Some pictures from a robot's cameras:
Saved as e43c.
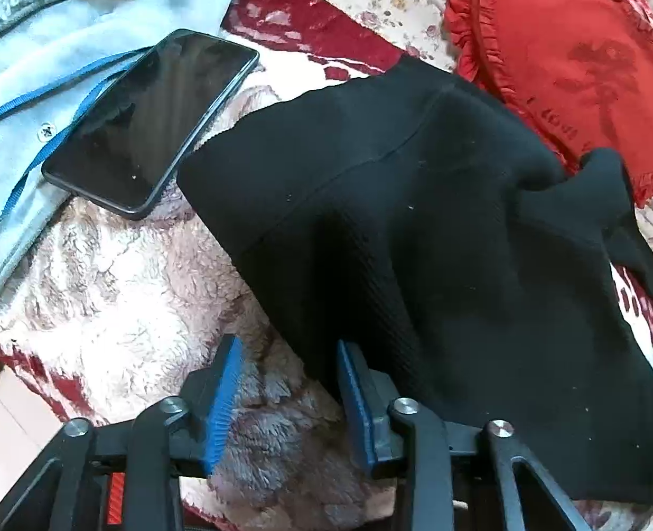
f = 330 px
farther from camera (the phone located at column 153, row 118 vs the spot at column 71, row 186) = phone located at column 153, row 118
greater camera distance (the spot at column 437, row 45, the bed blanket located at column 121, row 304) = spot at column 437, row 45
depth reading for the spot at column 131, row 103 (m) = 0.154
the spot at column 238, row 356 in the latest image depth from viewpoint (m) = 0.109
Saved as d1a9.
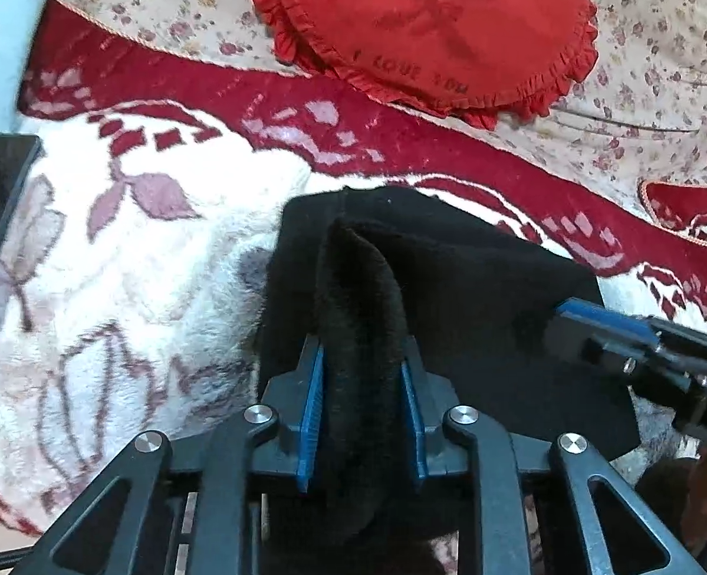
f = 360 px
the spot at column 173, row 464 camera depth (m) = 0.068
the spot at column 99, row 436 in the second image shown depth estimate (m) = 0.134
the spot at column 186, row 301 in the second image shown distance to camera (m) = 0.171
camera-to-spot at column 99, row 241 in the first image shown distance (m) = 0.133
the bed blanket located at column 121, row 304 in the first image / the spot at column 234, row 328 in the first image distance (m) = 0.056
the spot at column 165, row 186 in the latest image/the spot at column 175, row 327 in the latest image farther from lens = spot at column 165, row 186 in the latest image
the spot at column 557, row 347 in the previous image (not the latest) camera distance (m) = 0.117
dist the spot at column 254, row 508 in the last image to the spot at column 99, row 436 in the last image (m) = 0.131
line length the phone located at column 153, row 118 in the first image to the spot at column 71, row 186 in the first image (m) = 0.063
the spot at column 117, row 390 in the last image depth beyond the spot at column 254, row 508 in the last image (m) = 0.084
